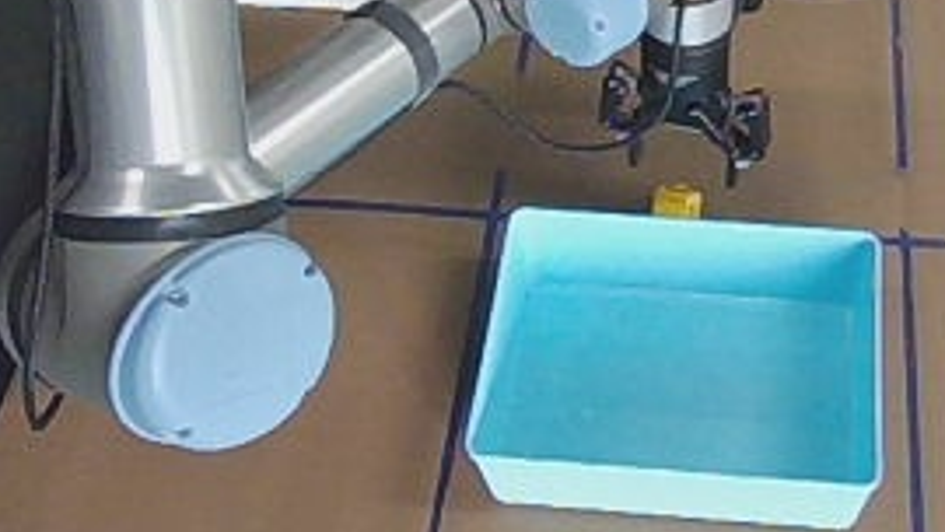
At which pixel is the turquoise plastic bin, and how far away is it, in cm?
(698, 369), 114.9 cm
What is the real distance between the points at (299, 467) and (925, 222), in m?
0.62
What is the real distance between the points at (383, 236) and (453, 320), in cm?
12.0
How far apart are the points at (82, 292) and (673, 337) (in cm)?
60.2
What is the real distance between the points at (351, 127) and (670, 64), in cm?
28.2
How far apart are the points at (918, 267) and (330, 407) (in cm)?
55.4
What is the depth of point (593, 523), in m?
1.07
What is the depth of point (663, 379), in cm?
114.2
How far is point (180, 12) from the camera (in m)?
0.63
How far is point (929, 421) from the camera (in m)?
1.13
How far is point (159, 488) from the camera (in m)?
1.09
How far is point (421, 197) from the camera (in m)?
1.27
